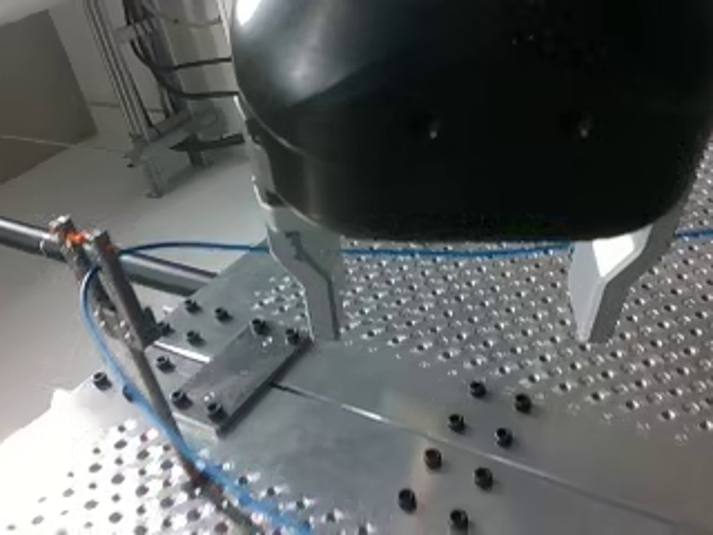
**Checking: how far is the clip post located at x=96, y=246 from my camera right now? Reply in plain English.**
It's roughly 29 cm from the lens.

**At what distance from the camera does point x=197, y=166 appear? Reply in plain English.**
Roughly 248 cm.

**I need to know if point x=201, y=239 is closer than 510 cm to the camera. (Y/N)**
Y

